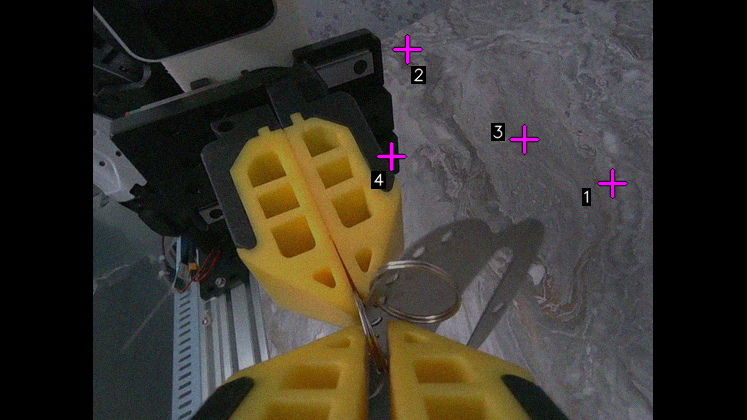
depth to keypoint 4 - 17.5cm
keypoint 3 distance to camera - 42.0cm
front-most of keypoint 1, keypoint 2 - keypoint 1
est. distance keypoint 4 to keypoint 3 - 30.8cm
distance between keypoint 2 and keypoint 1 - 41.3cm
